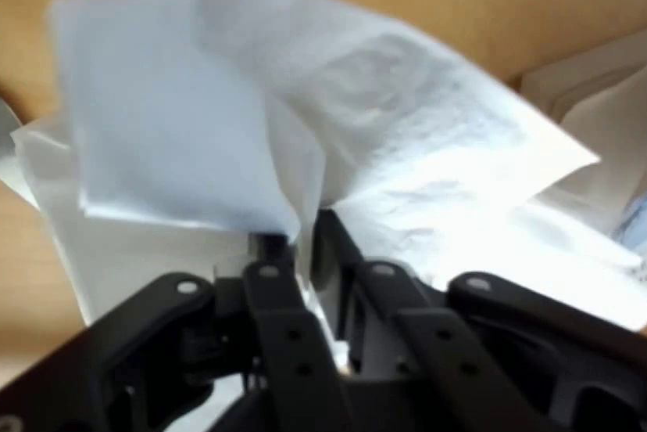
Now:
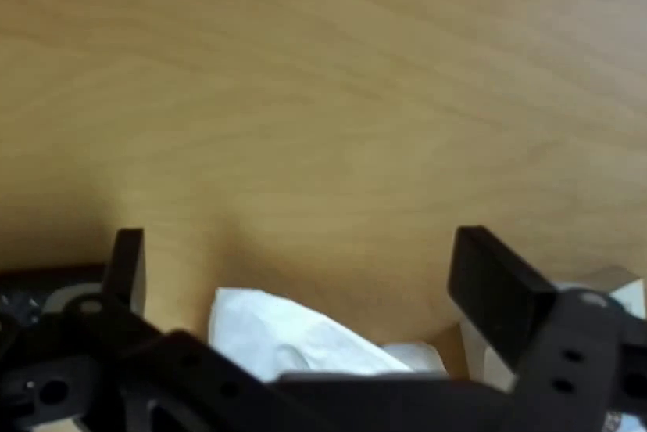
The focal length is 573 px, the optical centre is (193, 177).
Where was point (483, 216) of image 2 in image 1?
out of view
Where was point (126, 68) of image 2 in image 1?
out of view
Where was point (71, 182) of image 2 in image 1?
out of view
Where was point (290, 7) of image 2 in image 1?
out of view
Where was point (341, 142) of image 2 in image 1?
out of view
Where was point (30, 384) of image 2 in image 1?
on the gripper
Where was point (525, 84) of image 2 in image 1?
out of view
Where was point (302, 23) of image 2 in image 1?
out of view
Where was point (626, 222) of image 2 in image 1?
out of view
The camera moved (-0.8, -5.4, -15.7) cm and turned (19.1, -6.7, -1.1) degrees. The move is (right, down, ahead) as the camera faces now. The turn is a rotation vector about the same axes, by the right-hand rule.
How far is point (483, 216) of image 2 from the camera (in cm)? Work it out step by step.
Match in image 1: out of view, so can't triangulate
Depth by eye ≈ 39.1 cm
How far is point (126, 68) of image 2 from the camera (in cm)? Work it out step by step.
Match in image 1: out of view, so can't triangulate
Depth by eye ≈ 33.1 cm
